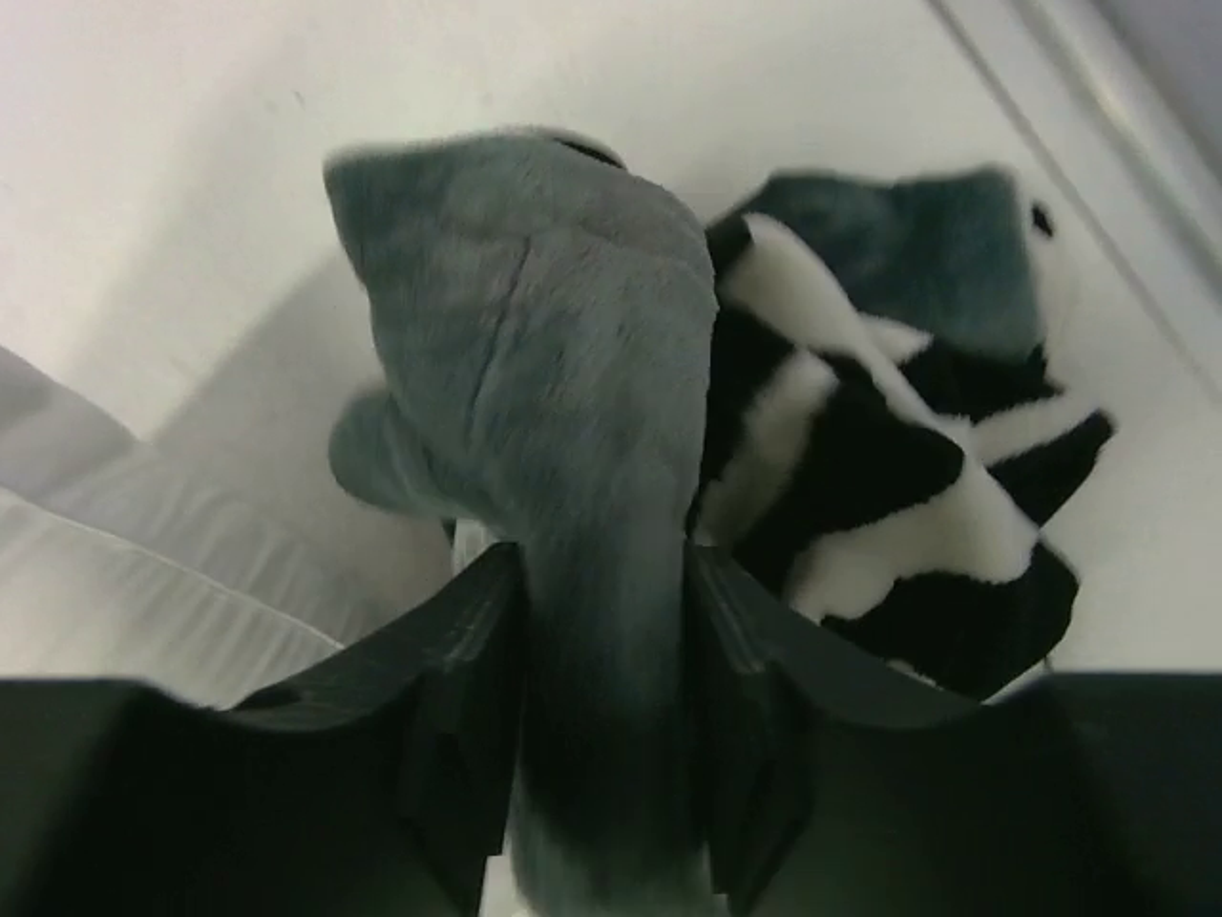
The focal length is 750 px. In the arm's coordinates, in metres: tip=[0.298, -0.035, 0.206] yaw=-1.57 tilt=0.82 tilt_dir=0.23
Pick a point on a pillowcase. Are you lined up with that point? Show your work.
Pillowcase: at (556, 308)
Where the gripper would land if lowered straight down: (597, 555)
Offset right in the picture ≈ -0.001 m
Offset up in the picture ≈ 0.046 m
Picture right, in the arm's axes = (cos(yaw), sin(yaw)) = (cos(-1.57), sin(-1.57)) = (0.001, -1.000)
Picture up, in the arm's axes = (-sin(yaw), cos(yaw)) = (1.000, 0.001)
Move = offset right × picture right + offset up × picture up = -0.001 × (0.001, -1.000) + 0.046 × (1.000, 0.001) = (0.046, 0.001) m
Target = tip + move = (0.298, -0.035) + (0.046, 0.001) = (0.344, -0.034) m
Distance to move = √(0.046² + 0.001²) = 0.046 m
Lined up (within 0.02 m)? 0.046 ≥ 0.02, so no
